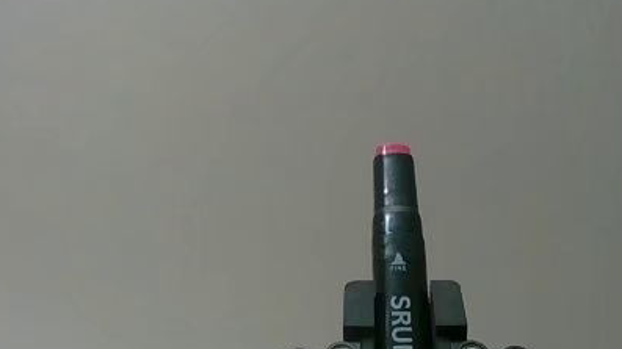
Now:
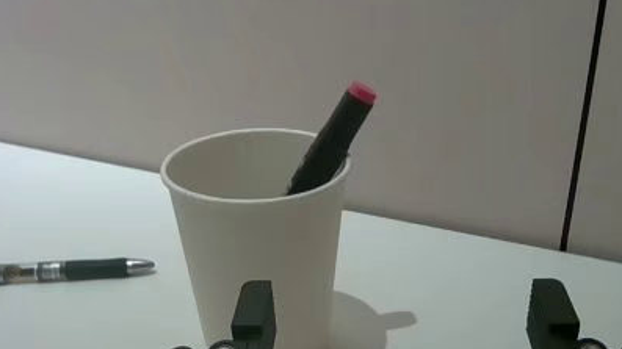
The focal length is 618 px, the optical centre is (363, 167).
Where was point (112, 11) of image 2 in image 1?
[191, 280]
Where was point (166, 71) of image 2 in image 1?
out of view
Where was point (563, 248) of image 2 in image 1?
out of view
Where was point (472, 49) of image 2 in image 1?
out of view
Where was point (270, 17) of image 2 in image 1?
hidden
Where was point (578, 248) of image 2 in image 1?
out of view
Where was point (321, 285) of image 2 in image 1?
out of view
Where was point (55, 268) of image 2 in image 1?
out of view
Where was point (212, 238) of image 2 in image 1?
out of view
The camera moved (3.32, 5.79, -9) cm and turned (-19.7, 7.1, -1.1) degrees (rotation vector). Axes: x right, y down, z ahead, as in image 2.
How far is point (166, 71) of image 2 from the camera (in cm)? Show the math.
Match in image 1: out of view, so can't triangulate
Depth by eye ≈ 50.7 cm
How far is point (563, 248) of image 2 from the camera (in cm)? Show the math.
Match in image 1: out of view, so can't triangulate
Depth by eye ≈ 44.4 cm
